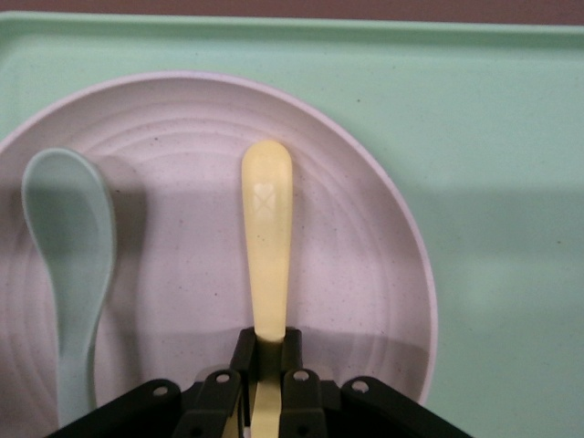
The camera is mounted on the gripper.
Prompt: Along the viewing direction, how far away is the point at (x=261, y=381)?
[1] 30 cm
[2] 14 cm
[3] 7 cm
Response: 2

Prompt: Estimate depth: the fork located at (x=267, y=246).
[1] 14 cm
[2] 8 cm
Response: 1

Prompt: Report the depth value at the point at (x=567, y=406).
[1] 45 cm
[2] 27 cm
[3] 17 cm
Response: 3

